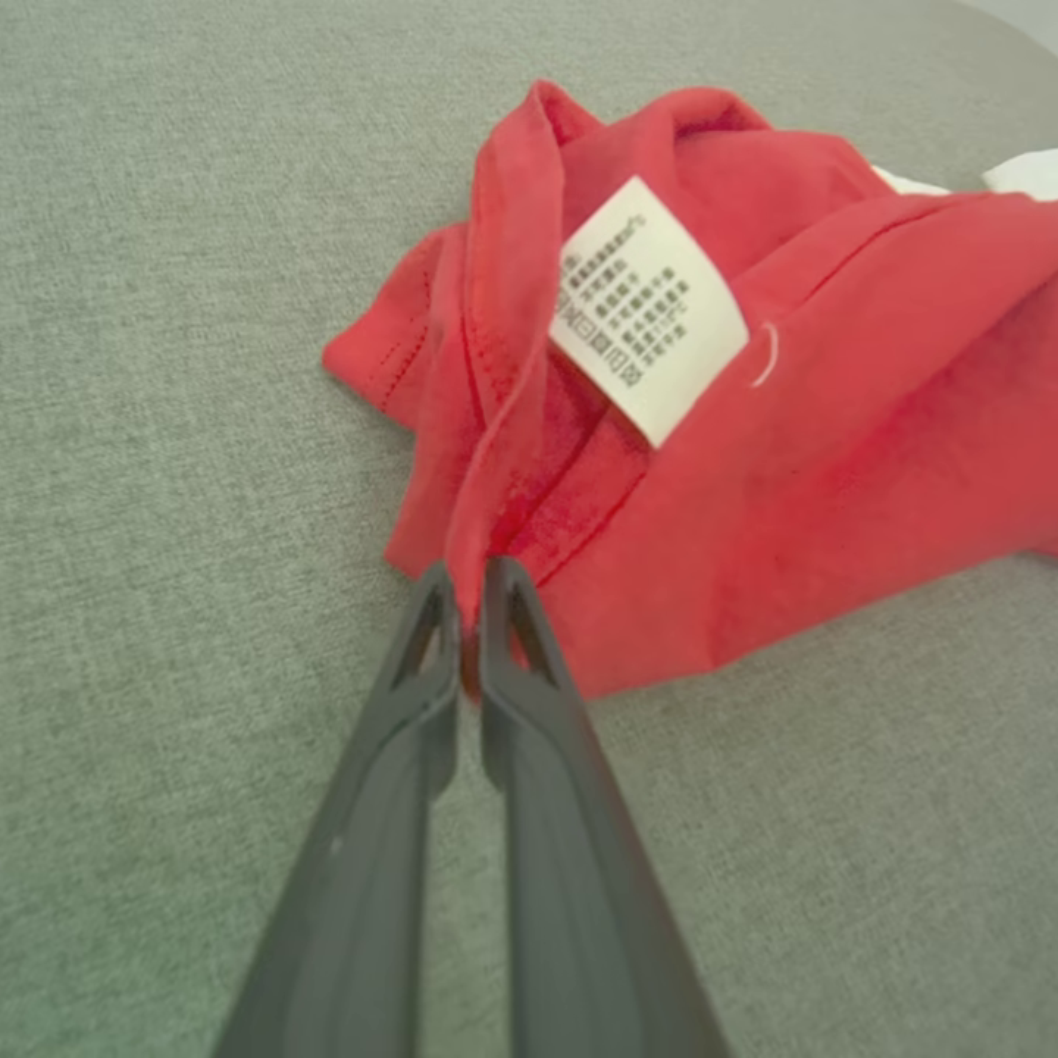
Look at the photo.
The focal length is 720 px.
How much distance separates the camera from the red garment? 14.2 centimeters
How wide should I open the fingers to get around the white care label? 3.5 centimeters
